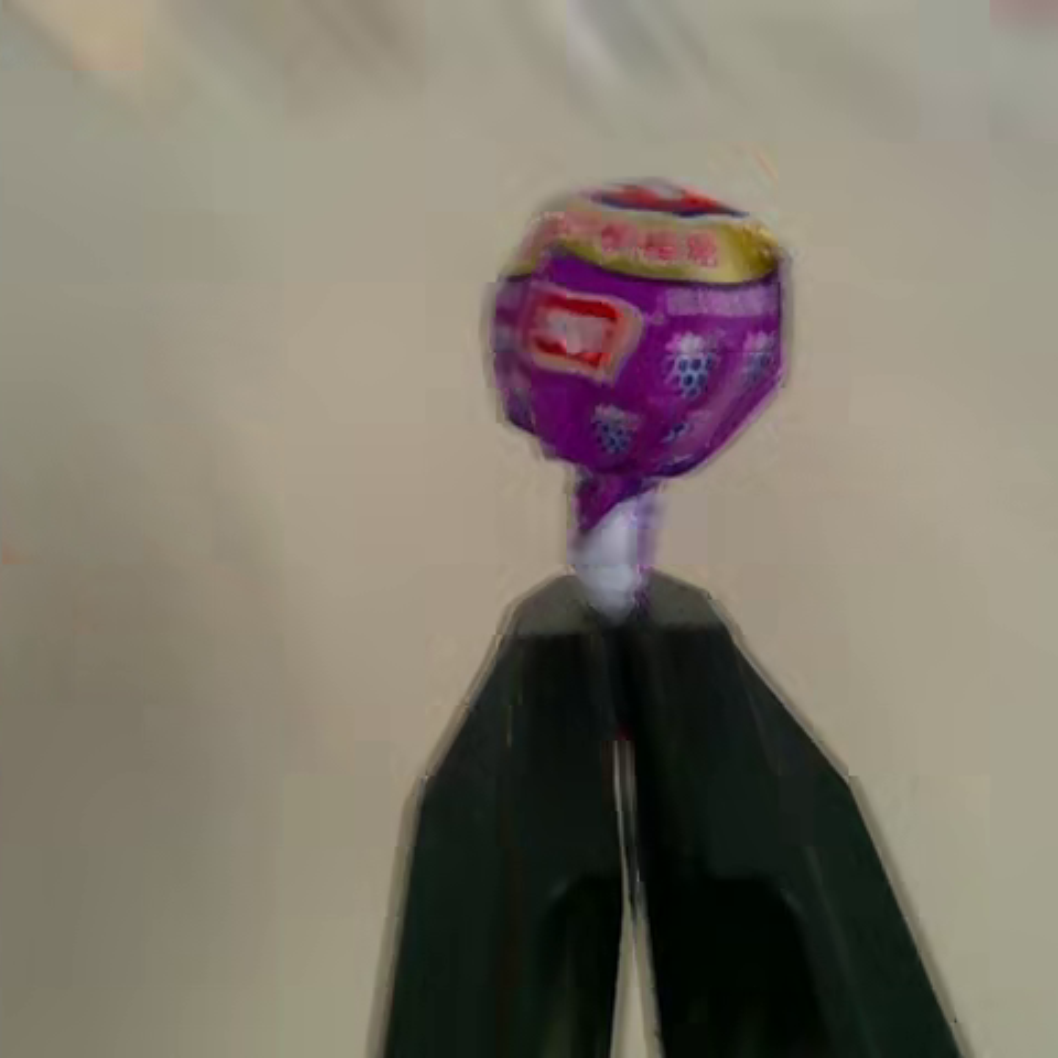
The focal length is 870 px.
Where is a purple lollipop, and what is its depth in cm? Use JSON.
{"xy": [638, 333], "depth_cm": 7.7}
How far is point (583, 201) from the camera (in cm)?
8.4
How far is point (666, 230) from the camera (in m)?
0.080
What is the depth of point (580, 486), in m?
0.086
